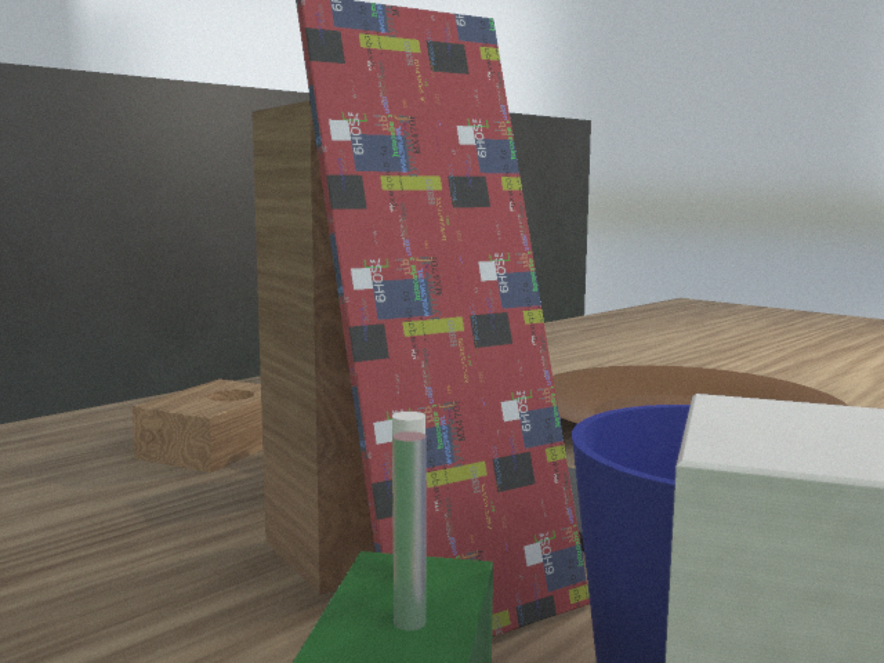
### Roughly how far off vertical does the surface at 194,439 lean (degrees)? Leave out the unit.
0

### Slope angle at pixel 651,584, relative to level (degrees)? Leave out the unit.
82

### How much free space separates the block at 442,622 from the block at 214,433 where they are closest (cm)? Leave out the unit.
24.4

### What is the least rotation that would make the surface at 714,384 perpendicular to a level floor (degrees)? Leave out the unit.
73

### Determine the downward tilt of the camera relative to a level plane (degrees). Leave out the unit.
10

